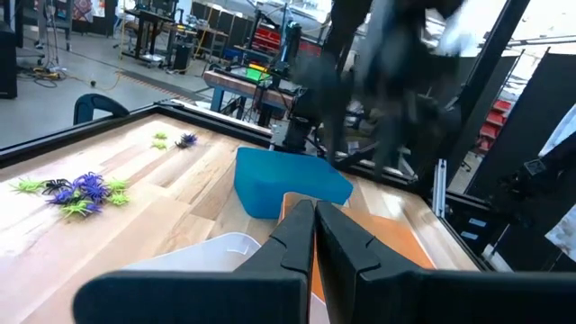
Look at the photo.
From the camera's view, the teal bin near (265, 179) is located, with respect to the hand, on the left.
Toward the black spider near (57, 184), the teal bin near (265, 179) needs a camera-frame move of 26.3 centimeters left, 0.4 centimeters down and 5.7 centimeters back.
